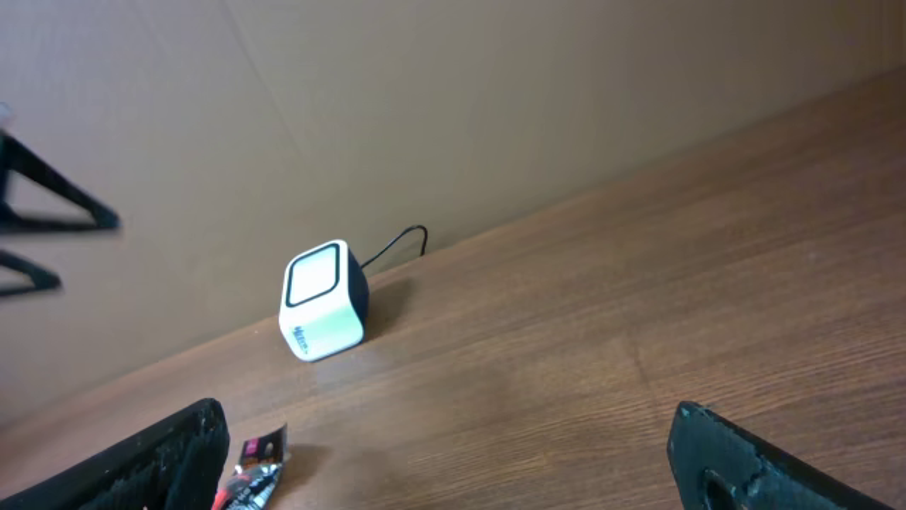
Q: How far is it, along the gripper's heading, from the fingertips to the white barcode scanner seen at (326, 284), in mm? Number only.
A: 386
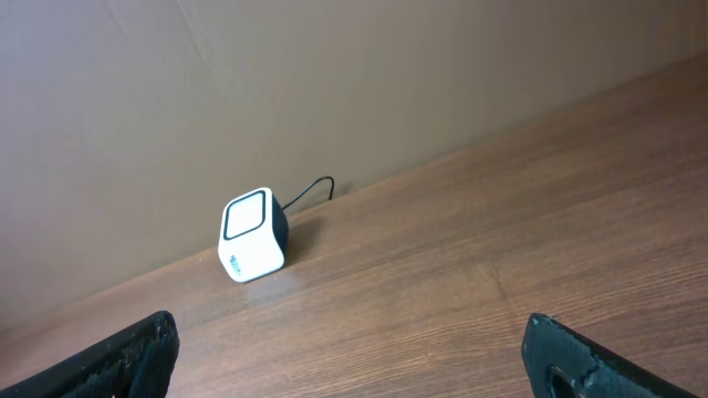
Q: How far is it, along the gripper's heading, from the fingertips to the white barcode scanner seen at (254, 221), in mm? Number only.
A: 387
